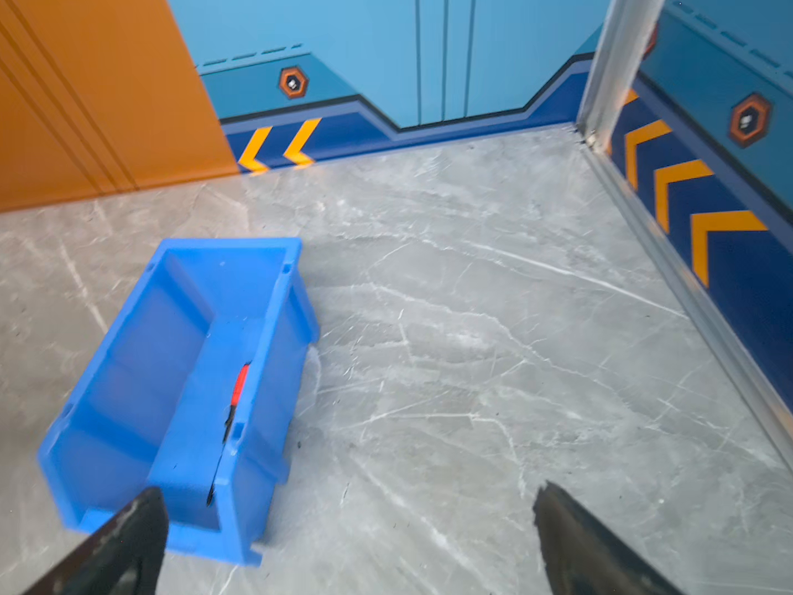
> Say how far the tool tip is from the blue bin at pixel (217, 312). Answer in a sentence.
Measured at the fingertips, my distance to the blue bin is 384 millimeters.
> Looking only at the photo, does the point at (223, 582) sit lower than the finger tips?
Yes.
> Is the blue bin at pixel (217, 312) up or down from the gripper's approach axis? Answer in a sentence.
In the gripper frame, pointing straight at the blue bin at pixel (217, 312) requires the gripper to move down.
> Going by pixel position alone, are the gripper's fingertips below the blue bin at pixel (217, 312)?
Yes.
